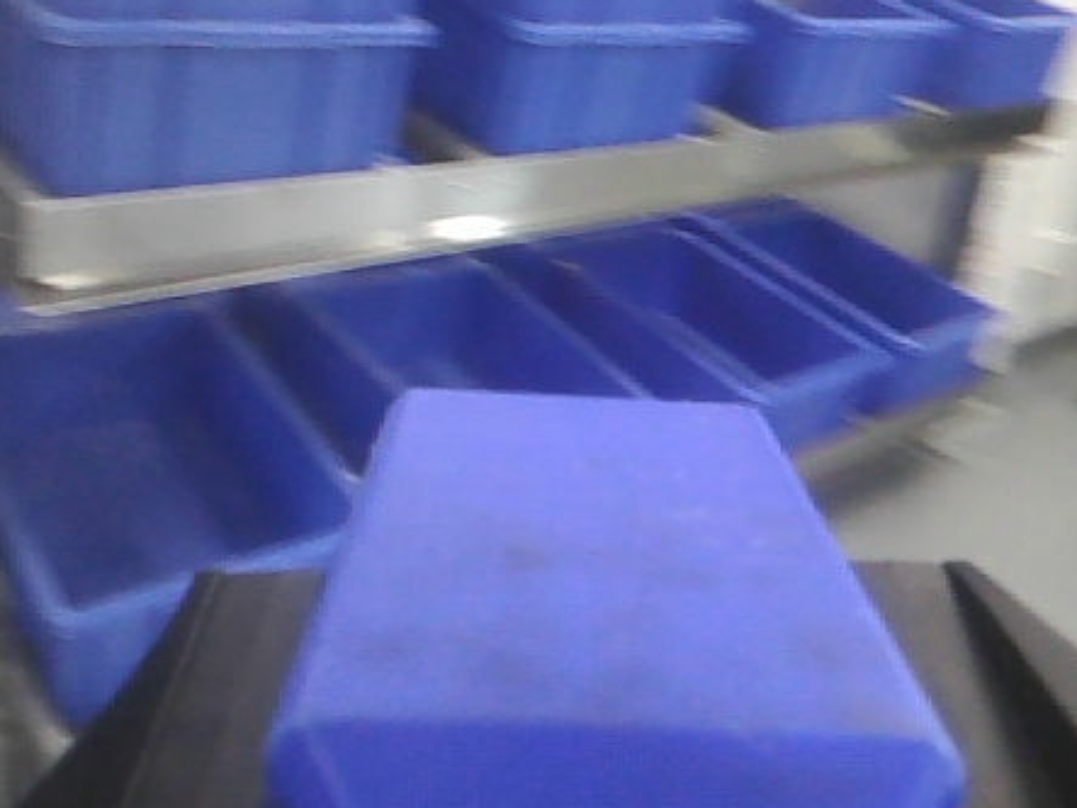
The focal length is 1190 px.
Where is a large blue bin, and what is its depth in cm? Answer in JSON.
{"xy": [601, 699], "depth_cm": 7.6}
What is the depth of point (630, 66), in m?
1.342
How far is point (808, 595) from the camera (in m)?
0.088
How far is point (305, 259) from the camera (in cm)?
112.6
